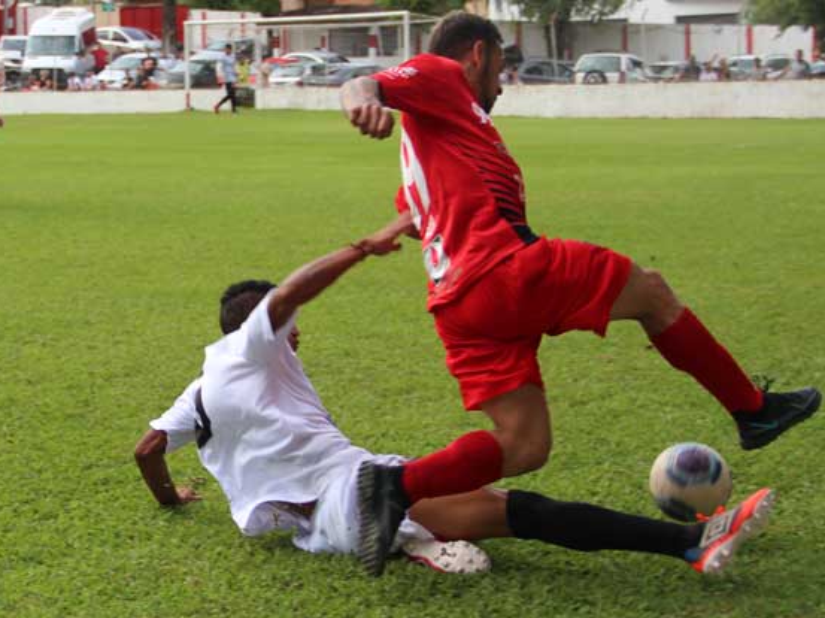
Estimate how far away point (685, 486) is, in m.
4.320
